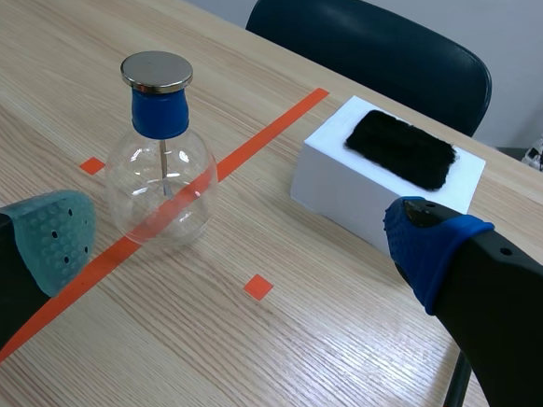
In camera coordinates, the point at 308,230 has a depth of 37.0 cm.
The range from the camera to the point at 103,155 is 39.2 cm.
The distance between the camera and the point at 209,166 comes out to 30.4 cm.
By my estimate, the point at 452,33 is 122.5 cm from the camera.
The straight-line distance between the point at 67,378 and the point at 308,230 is 23.4 cm.
